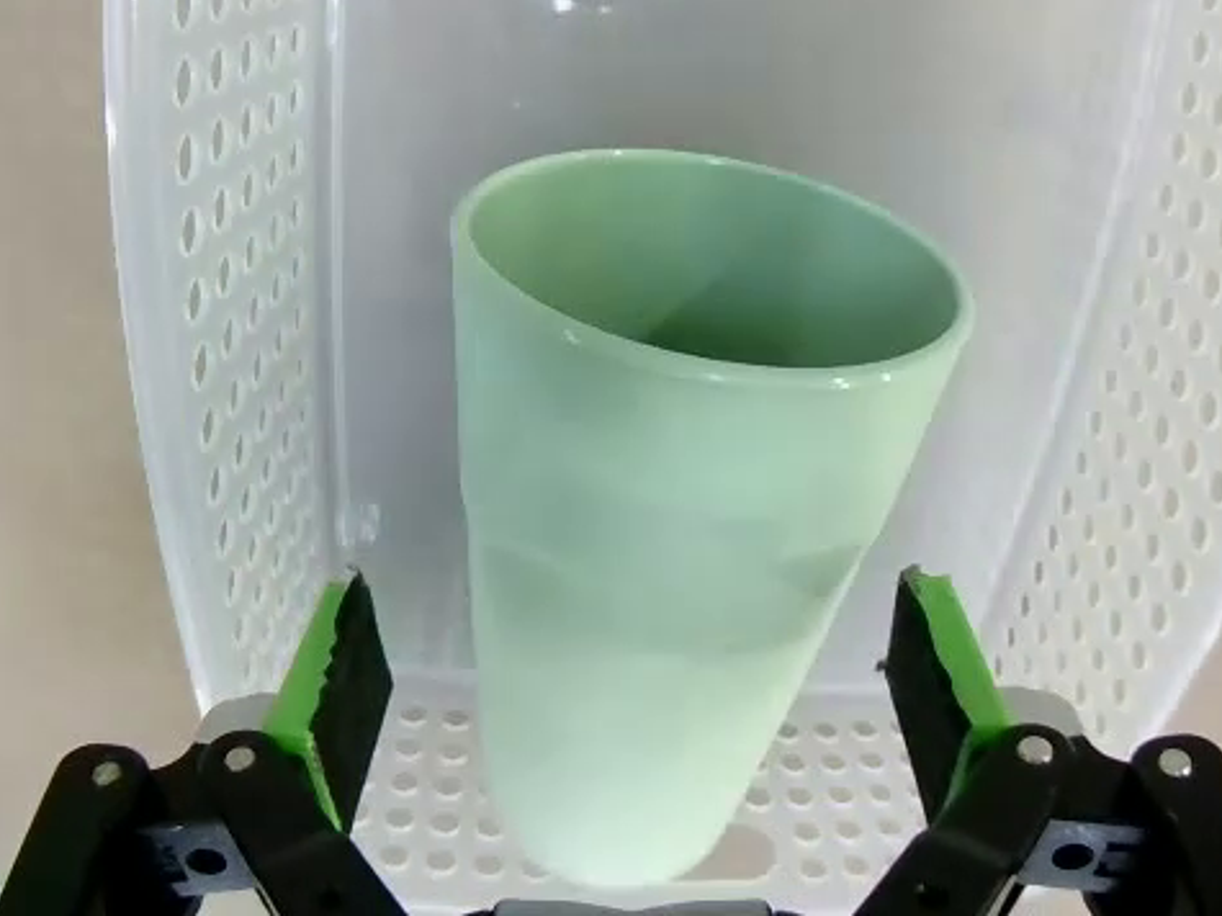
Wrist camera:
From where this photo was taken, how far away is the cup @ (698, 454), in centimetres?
About 12.7 cm from the camera.

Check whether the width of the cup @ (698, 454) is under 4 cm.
no

